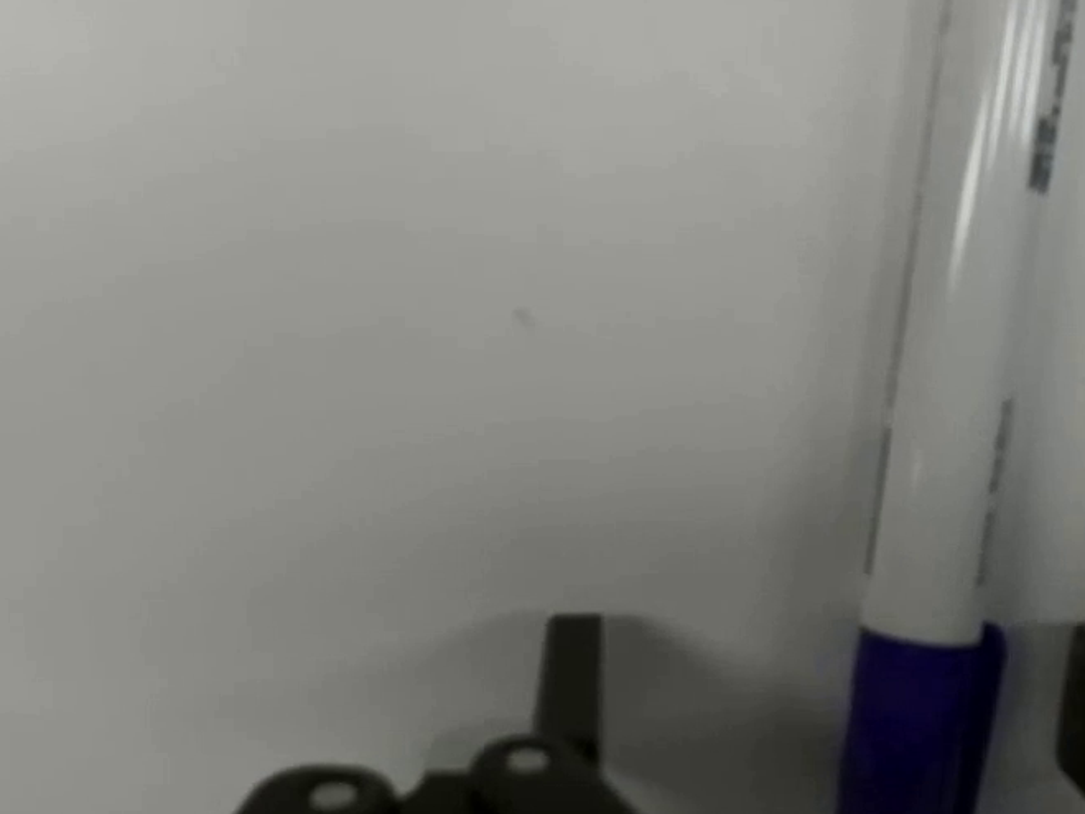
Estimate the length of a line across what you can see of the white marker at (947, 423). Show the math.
True size ≈ 1.5 cm
Endpoints: (889, 416), (1005, 431)
Size in the image = sqrt((1005 - 889)^2 + (431 - 416)^2) = 117 px
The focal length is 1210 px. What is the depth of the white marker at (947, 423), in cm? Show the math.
Distance = focal length * true size / size in the image = 1210 * 1.5 / 117 = 15.5 cm
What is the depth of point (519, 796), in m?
0.115
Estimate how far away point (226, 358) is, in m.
0.167
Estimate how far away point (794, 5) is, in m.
0.154
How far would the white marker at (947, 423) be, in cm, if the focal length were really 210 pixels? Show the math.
Distance = focal length * true size / size in the image = 210 * 1.5 / 117 = 2.7 cm
